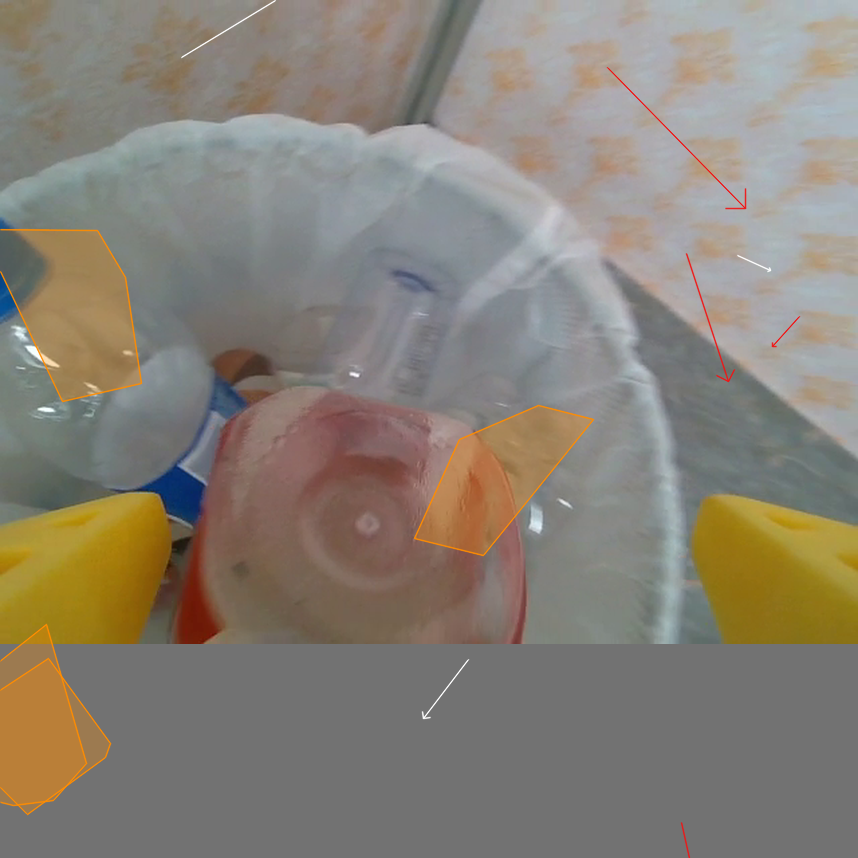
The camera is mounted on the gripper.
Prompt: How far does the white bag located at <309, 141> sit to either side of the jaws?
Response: Left: 2 inches.

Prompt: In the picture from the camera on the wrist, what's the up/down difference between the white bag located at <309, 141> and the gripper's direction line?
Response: Up: 2 inches.

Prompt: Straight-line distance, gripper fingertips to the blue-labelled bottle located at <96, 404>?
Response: Roughly 6 inches.

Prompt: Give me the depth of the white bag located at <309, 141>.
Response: Roughly 8 inches.

